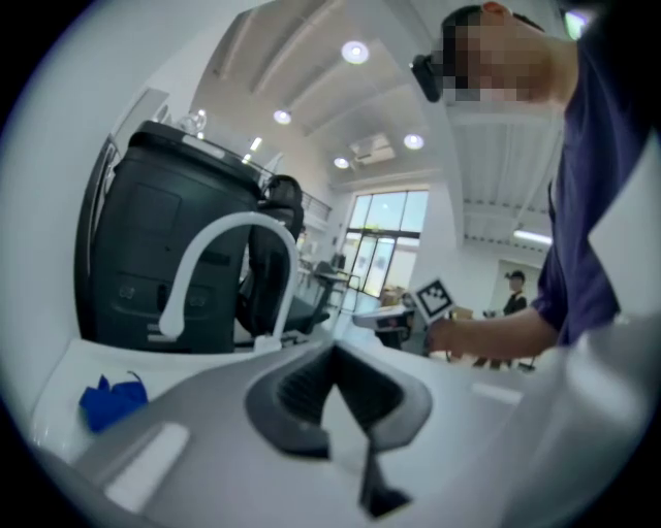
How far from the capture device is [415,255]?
4315 mm

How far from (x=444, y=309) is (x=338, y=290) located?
2.509 meters

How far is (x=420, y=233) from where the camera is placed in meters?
4.333

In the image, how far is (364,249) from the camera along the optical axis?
588.8cm

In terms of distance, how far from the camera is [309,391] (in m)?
0.075

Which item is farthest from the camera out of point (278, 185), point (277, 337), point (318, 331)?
point (318, 331)

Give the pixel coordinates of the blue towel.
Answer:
(111, 401)

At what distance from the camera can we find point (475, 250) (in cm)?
328.1

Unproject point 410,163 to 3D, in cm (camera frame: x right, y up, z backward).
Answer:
(263.8, 345.4, -435.4)

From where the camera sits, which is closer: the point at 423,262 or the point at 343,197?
the point at 423,262

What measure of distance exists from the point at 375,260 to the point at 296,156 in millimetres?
4976

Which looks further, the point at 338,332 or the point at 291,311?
the point at 338,332

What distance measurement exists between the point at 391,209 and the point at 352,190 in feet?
7.063

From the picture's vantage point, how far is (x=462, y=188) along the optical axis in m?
1.704

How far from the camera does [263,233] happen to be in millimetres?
801

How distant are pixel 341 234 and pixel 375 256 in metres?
1.757

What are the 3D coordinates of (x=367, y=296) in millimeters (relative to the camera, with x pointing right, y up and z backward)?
(1211, -1076, -5243)

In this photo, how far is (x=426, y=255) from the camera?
412.9 cm
